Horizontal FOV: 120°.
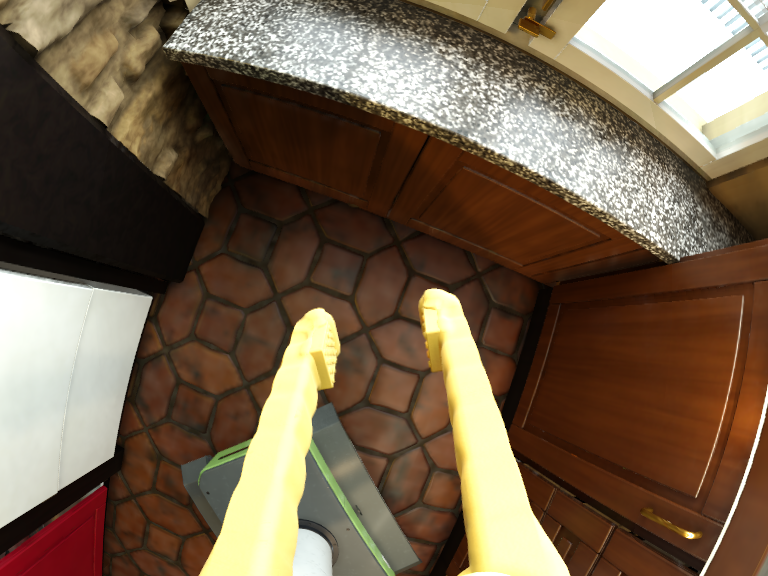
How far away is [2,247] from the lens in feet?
1.106

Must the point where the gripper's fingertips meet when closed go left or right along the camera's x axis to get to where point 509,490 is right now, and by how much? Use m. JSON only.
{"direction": "right", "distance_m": 0.027}

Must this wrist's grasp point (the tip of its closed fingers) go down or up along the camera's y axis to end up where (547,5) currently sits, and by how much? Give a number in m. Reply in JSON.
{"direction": "up", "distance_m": 0.416}

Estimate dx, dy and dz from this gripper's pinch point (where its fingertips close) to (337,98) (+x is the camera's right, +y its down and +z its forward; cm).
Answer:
(-6.9, -31.1, 34.0)

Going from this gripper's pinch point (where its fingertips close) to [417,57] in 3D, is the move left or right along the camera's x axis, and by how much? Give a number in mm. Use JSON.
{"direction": "right", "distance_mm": 57}

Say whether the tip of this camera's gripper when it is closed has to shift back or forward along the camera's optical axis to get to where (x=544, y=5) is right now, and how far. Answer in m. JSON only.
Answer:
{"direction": "forward", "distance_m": 0.204}

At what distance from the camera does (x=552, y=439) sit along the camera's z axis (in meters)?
0.751

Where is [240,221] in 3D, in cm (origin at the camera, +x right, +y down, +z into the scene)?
(-44.1, -20.4, 105.7)

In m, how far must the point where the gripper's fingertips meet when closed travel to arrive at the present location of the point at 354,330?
0.916

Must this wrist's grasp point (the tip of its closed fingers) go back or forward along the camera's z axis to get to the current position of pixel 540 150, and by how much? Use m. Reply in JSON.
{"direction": "forward", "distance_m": 0.356}

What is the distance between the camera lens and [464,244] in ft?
3.453

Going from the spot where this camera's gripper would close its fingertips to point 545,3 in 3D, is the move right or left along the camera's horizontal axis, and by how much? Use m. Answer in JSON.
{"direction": "right", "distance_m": 0.230}

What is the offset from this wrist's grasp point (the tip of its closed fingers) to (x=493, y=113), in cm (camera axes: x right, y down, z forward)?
(17.7, -29.6, 34.9)

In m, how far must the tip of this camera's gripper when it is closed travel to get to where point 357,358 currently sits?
0.922

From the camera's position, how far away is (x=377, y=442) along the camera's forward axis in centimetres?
105.6

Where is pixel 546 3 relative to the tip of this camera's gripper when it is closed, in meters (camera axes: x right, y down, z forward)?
(0.231, -0.418, 0.199)

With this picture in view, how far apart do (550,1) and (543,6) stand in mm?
16

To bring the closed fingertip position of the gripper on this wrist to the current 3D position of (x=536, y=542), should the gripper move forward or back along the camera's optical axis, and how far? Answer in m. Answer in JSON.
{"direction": "back", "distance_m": 0.126}
